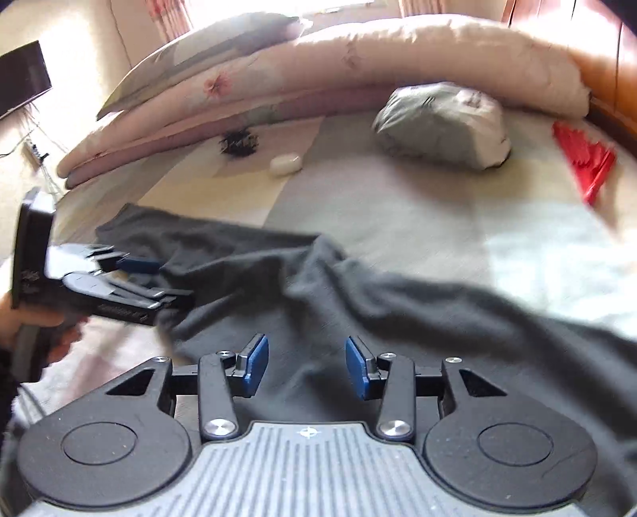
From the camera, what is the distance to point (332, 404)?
0.580 feet

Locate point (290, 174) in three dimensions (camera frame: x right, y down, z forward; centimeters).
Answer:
(-2.9, -15.3, 43.6)

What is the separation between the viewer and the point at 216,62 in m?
0.627

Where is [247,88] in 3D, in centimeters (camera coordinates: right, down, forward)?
(-14.4, -43.6, 58.7)

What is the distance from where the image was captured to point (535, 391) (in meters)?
0.143

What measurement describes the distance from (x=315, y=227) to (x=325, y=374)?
0.178 meters

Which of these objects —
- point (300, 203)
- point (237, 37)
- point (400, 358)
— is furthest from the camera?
point (237, 37)

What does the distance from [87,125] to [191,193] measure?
6.431ft

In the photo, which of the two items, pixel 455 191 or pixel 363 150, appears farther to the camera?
pixel 363 150

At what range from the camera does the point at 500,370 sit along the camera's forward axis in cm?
16.3

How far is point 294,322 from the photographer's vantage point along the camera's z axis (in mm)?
235

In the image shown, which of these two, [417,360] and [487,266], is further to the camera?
[487,266]

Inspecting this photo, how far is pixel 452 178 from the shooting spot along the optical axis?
1.114 feet

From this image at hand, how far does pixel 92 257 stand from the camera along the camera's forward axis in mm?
254

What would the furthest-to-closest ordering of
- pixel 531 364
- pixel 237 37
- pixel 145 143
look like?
pixel 145 143 → pixel 237 37 → pixel 531 364

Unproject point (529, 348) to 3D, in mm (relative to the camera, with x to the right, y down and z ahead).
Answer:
(158, 53, 165)

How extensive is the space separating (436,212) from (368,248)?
94 mm

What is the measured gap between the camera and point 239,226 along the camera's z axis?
0.356 m

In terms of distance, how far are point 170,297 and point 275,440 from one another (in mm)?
237

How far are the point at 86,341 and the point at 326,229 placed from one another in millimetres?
325

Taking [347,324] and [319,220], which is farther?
[319,220]

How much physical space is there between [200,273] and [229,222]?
0.340 ft

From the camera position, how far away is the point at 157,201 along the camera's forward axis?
0.508m
